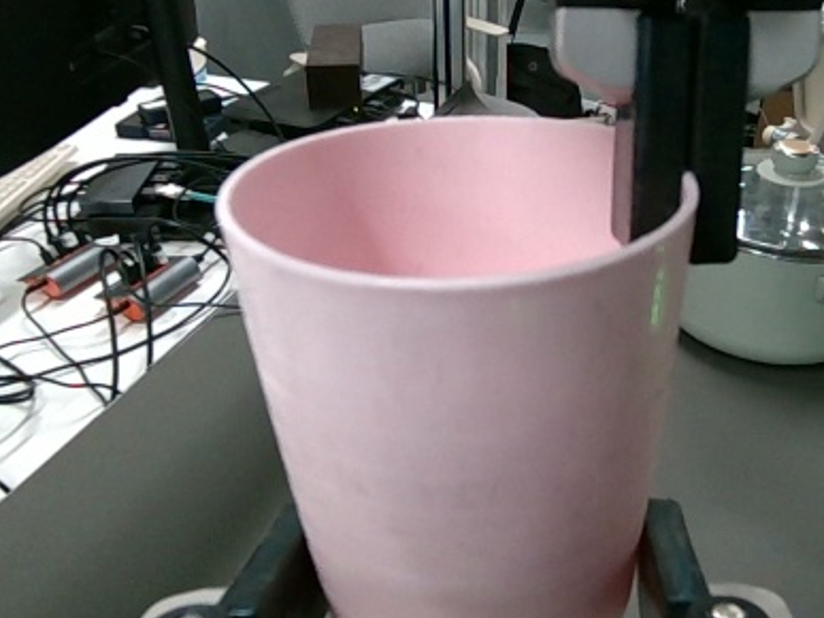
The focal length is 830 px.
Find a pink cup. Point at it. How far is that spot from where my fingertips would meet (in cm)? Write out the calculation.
Where the fingertips would meet: pixel (482, 577), depth ≈ 16.4 cm
Pink cup: pixel (465, 346), depth ≈ 8.8 cm
Forward = object depth − fingertip depth = 8.8 − 16.4 = -7.6 cm
Right of the fingertips ≈ 0.3 cm
Down from the fingertips ≈ -5.4 cm
Total distance = √(forward² + right² + down²) = √((-7.6)² + 0.3² + (-5.4)²) = 9.3 cm
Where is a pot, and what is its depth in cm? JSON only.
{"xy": [805, 293], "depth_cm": 75.0}
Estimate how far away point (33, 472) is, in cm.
68.0
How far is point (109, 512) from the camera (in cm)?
64.4
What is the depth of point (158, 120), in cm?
128.4
